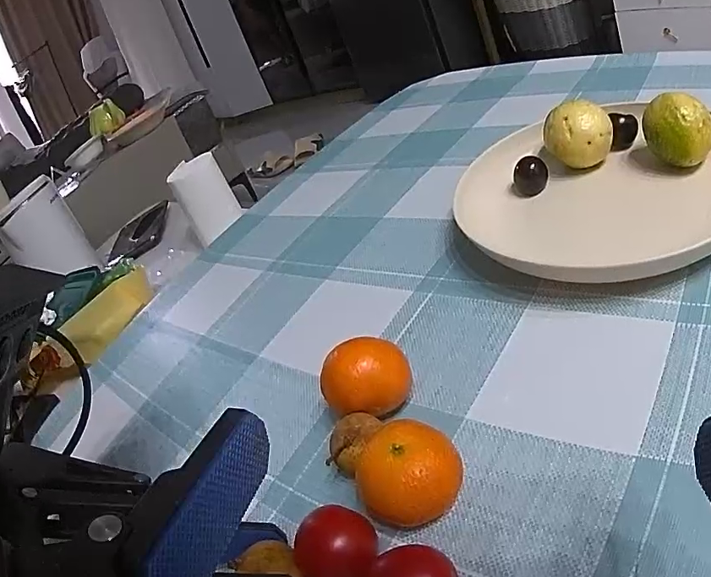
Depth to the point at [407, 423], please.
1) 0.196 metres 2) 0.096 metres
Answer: 1)
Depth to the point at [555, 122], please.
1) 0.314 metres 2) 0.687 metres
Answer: 1)
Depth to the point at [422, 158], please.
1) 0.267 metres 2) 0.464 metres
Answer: 2)
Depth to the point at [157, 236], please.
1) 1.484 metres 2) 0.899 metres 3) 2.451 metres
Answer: 2)
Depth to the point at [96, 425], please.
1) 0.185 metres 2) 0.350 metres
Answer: 2)
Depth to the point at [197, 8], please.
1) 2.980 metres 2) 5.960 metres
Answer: 1)
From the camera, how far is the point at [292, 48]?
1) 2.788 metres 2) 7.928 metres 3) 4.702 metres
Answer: 1)
